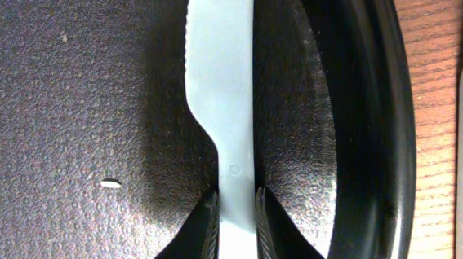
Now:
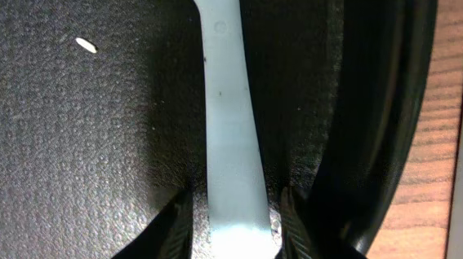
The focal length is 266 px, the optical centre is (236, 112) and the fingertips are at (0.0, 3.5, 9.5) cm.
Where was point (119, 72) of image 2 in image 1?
[140, 201]
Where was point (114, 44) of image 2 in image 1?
[134, 178]
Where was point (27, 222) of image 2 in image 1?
out of view
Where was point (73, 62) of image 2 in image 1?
[98, 195]
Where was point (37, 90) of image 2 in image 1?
[69, 219]
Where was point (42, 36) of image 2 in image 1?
[72, 175]
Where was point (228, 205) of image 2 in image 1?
out of view
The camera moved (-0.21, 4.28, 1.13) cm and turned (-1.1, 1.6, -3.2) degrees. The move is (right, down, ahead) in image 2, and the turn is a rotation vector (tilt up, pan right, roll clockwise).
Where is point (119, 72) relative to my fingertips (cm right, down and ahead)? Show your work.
In image 1: (140, 201)
Lens distortion: small
With the camera's turn undone = (140, 201) rotated by (1.1, -1.6, 3.2) degrees = (127, 191)
Parallax in y = 191 - 72 = 119 px
Pixels from centre = 191 - 112 = 79 px
Depth = (focal length × move down - pixels from centre × move ahead) / parallax = (266 × 4.28 - 79 × 1.13) / 119 = (1138.48 - 89.27) / 119 = 1049.21 / 119 = 8.8 cm
Right of the camera = (x - centre x) × depth / focal length = (119 - 236) × 8.8 / 266 = -3.9 cm
Down from the camera = (y - centre y) × depth / focal length = (72 - 112) × 8.8 / 266 = -1.3 cm
Offset = (right, down, depth) - fingertips = (-3.9, -1.3, 8.8) - (0.0, 3.5, 9.5) = (-3.9, -4.8, -0.7) cm
Between the fingers? no
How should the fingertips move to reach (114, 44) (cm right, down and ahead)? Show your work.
In image 1: (134, 178)
Lens distortion: small
With the camera's turn undone = (134, 178) rotated by (1.1, -1.6, 3.2) degrees = (122, 167)
Parallax in y = 167 - 44 = 123 px
Pixels from centre = 167 - 112 = 55 px
Depth = (focal length × move down - pixels from centre × move ahead) / parallax = (266 × 4.28 - 55 × 1.13) / 123 = (1138.48 - 62.15) / 123 = 1076.33 / 123 = 8.8 cm
Right of the camera = (x - centre x) × depth / focal length = (114 - 236) × 8.8 / 266 = -4.0 cm
Down from the camera = (y - centre y) × depth / focal length = (44 - 112) × 8.8 / 266 = -2.2 cm
Offset = (right, down, depth) - fingertips = (-4.0, -2.2, 8.8) - (0.0, 3.5, 9.5) = (-4.0, -5.7, -0.7) cm
Between the fingers? no
